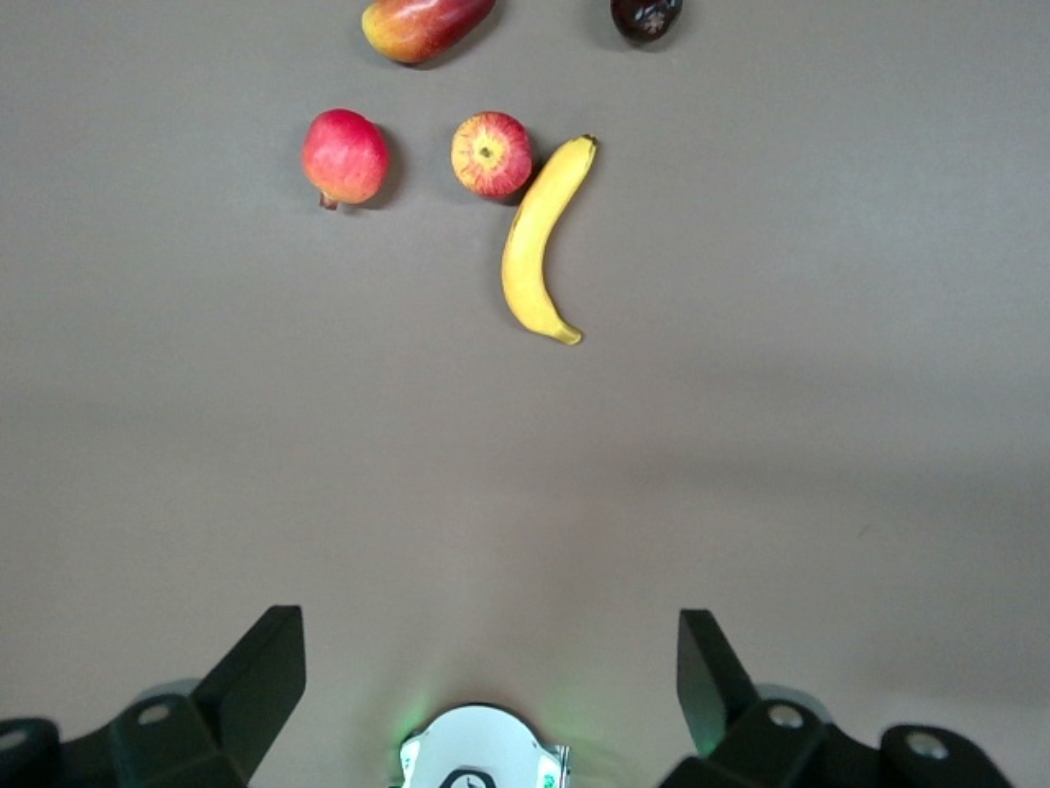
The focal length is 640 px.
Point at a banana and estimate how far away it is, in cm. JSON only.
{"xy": [566, 168], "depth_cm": 57.1}
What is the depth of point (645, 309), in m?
0.629
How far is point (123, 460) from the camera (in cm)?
70.0
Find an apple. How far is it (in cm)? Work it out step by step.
Position in the image: (489, 140)
Edge pixels: (492, 110), (492, 197)
Size in pixels = 197 - 110 = 87 px
Real size ≈ 7.2 cm
Distance from the camera = focal length × real size / size in pixels = 640 × 7.2 / 87 = 53.0 cm
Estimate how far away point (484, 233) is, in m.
0.624
